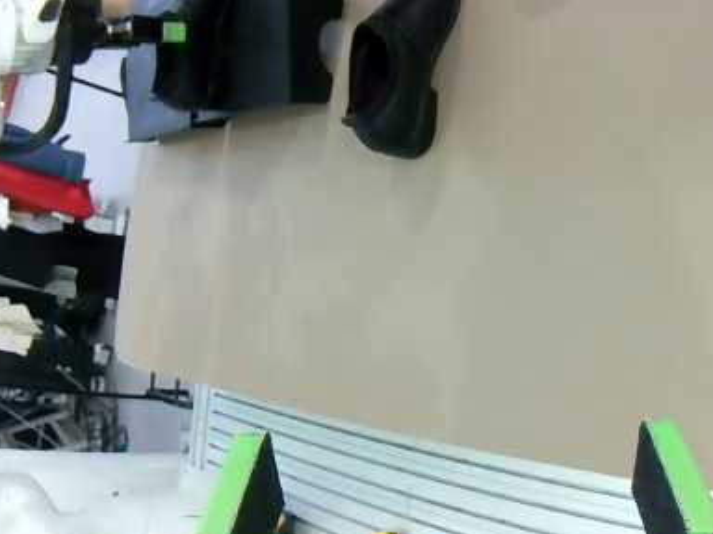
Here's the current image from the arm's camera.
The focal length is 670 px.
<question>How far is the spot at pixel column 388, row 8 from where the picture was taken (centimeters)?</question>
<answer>66.9 cm</answer>
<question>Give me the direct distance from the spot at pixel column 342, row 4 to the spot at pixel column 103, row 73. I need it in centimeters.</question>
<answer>387.2 cm</answer>
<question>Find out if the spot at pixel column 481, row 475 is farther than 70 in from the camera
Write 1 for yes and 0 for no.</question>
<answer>0</answer>
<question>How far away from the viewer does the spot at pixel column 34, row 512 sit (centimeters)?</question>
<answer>83.1 cm</answer>
